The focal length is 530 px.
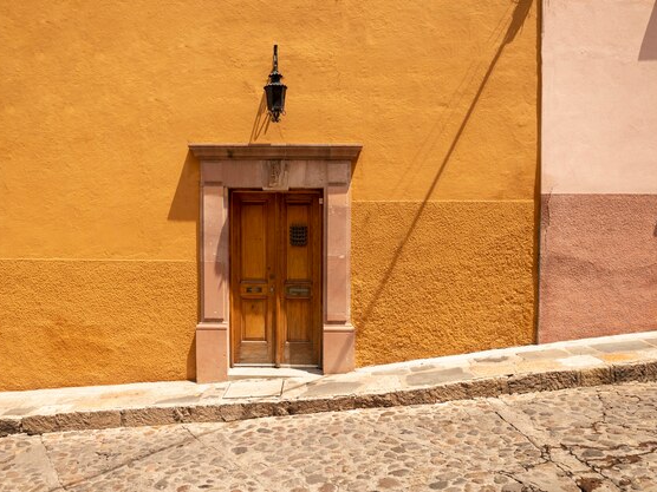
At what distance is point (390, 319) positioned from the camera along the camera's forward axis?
19.8ft

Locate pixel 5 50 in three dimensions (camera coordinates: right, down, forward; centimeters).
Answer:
(-356, -216, 581)

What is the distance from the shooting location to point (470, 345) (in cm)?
616

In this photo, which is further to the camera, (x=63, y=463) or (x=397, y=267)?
(x=397, y=267)

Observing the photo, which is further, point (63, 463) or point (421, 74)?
point (421, 74)

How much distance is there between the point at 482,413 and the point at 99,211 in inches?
177

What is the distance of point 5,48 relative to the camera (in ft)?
19.1

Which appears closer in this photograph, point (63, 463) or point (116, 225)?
point (63, 463)

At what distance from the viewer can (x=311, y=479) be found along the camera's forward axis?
396 centimetres

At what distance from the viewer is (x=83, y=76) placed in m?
5.83

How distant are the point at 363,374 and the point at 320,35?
377 cm

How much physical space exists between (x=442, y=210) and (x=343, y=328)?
5.68 feet

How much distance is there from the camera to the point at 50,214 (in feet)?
19.2

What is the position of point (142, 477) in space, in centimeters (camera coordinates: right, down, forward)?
(-145, 180, 413)

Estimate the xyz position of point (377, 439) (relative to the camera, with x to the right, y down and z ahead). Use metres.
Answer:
(0.42, 1.66, 4.57)

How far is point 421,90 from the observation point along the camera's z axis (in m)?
5.98

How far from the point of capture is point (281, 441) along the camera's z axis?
465 centimetres

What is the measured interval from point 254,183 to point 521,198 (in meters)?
3.04

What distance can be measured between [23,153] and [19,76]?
855 mm

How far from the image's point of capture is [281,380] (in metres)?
5.86

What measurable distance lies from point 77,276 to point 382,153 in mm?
3660
